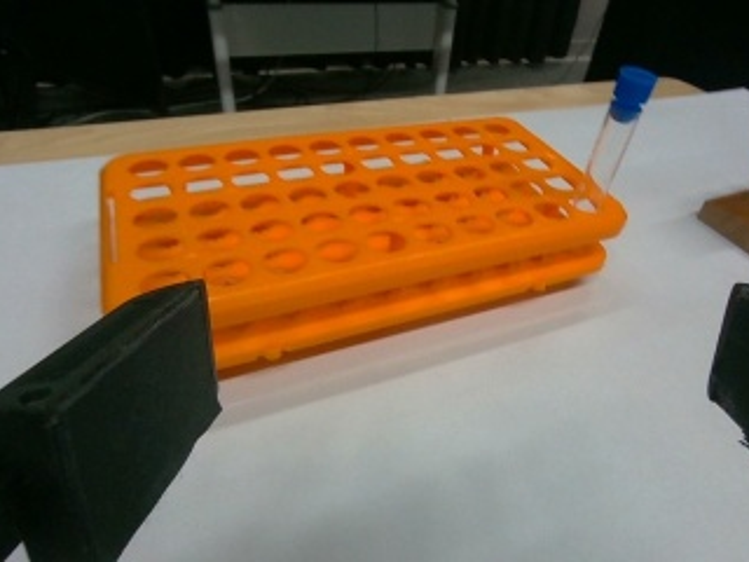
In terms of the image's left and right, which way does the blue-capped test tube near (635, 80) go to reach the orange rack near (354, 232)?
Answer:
Left.
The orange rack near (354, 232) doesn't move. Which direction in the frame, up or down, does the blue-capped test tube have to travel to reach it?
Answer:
Down.
